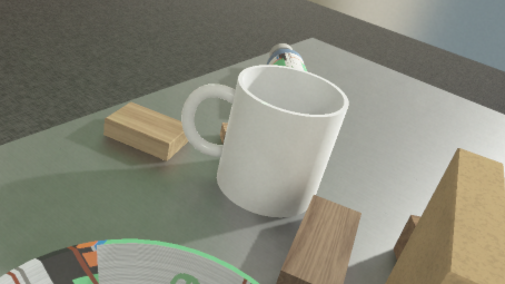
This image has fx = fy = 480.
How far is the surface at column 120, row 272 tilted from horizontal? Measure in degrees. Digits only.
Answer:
56
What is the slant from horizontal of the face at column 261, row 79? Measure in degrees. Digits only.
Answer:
90
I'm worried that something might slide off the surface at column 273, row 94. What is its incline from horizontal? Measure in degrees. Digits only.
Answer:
90
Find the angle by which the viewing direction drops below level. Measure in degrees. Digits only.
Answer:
30
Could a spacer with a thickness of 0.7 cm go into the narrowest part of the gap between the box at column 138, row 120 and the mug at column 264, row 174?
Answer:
yep
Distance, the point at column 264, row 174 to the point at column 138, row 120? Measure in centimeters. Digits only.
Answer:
12.8
